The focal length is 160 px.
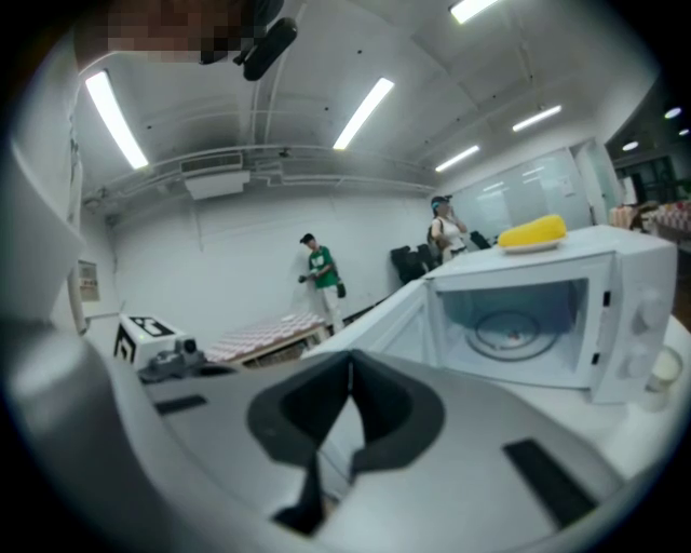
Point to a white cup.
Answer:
(664, 369)

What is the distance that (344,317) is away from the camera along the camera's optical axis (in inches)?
125.79

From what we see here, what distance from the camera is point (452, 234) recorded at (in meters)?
1.602

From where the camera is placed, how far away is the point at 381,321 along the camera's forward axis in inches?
8.50

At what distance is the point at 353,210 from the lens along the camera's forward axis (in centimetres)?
365.0

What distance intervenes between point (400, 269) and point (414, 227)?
1.811 metres

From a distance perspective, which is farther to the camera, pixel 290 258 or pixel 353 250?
pixel 353 250

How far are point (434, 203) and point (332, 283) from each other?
6.095 ft

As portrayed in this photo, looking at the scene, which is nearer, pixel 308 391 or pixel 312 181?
pixel 308 391

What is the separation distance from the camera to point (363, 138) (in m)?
3.127

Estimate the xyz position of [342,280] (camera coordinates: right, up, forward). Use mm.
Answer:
(-152, -179, 3286)

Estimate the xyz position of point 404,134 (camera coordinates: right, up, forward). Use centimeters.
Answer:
(132.6, 336.9, 318.4)

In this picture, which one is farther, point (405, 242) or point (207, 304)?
point (405, 242)

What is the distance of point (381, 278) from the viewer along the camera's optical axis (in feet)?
12.302

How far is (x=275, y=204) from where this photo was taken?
9.319ft

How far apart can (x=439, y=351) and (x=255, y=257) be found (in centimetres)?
293.6

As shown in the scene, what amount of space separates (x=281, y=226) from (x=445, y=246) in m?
2.700

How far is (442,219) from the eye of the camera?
5.355ft
